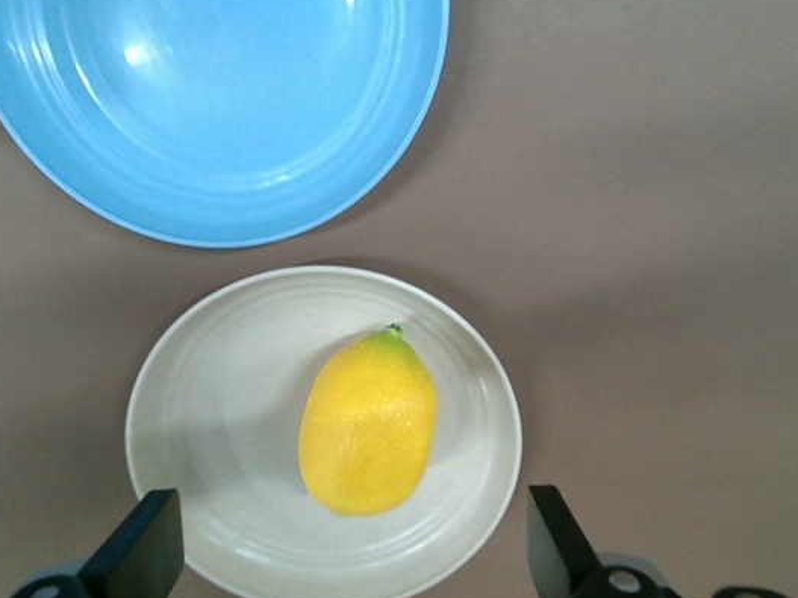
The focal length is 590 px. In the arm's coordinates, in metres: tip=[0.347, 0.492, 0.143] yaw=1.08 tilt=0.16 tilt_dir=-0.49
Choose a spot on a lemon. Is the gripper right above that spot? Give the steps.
Lemon: pixel (371, 404)
Where the gripper would land: (367, 353)
Error right in the image ≈ 0.002 m
Error up in the image ≈ -0.016 m
Image right, in the arm's axes = (cos(yaw), sin(yaw)) = (cos(1.08), sin(1.08)) = (0.471, 0.882)
Image up, in the arm's axes = (-sin(yaw), cos(yaw)) = (-0.882, 0.471)
Move = error right · image right + error up · image up = 0.002 · (0.471, 0.882) + (-0.016) · (-0.882, 0.471) = (0.015, -0.006) m
Goal = tip + move = (0.347, 0.492) + (0.015, -0.006) = (0.362, 0.486) m
Distance to move = √(0.015² + (-0.006)²) = 0.016 m
Lined up (within 0.02 m)? 0.016 < 0.02, so yes
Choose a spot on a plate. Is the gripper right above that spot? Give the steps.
Plate: pixel (220, 392)
Where the gripper would land: (367, 353)
Error right in the image ≈ -0.077 m
Error up in the image ≈ -0.032 m
Image right, in the arm's axes = (cos(yaw), sin(yaw)) = (cos(1.08), sin(1.08)) = (0.471, 0.882)
Image up, in the arm's axes = (-sin(yaw), cos(yaw)) = (-0.882, 0.471)
Move = error right · image right + error up · image up = -0.077 · (0.471, 0.882) + (-0.032) · (-0.882, 0.471) = (-0.008, -0.083) m
Goal = tip + move = (0.347, 0.492) + (-0.008, -0.083) = (0.339, 0.409) m
Distance to move = √((-0.008)² + (-0.083)²) = 0.083 m
Lined up (within 0.02 m)? 0.083 ≥ 0.02, so no
